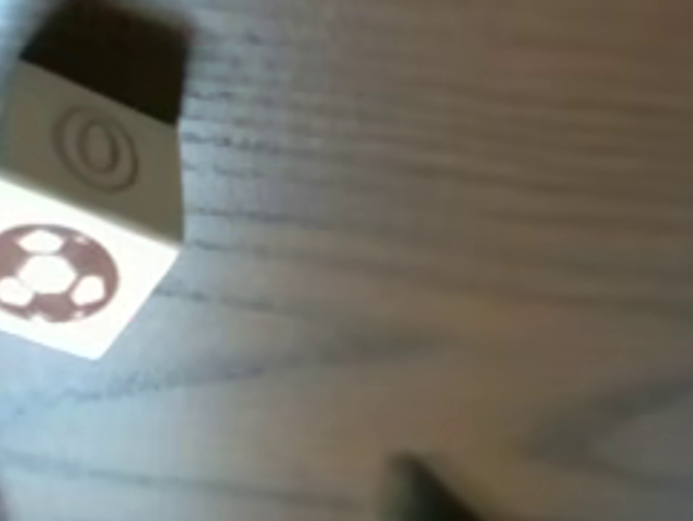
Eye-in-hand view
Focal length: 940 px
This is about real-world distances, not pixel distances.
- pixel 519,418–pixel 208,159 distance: 4.1 in
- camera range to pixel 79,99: 5.4 in
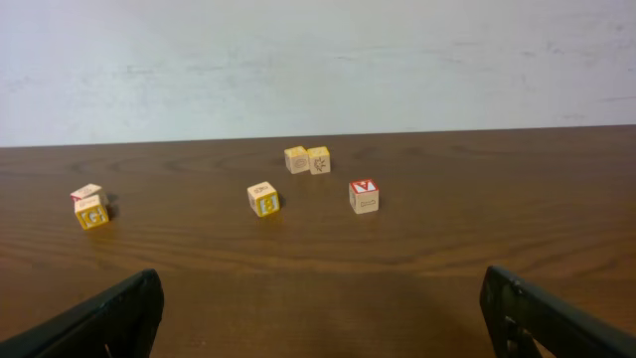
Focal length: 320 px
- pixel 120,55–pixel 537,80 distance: 27.8 in
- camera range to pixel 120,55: 22.4 in
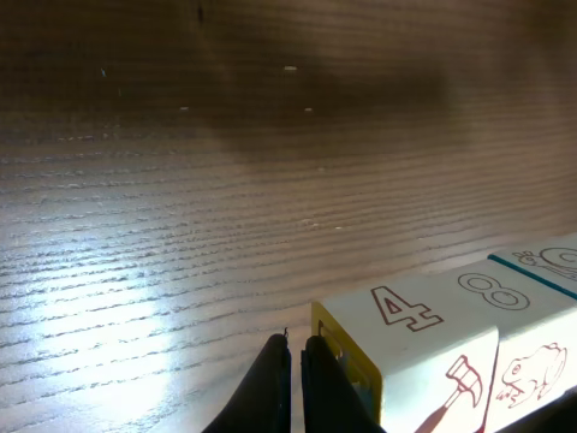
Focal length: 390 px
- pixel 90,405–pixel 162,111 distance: 4.7 in
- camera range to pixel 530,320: 3.8 in
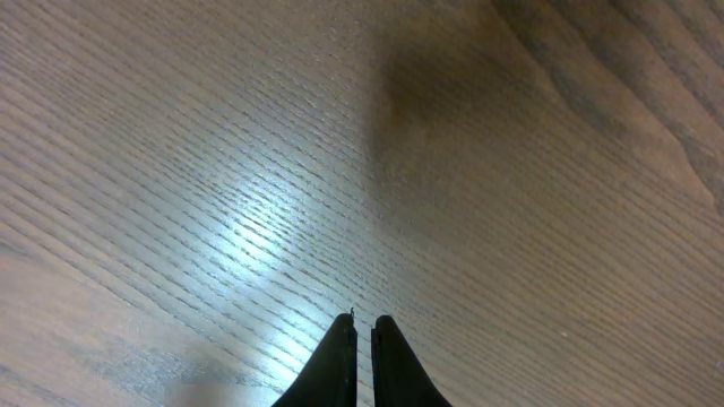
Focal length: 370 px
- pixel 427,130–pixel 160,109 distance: 4.3 in
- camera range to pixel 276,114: 5.9 in
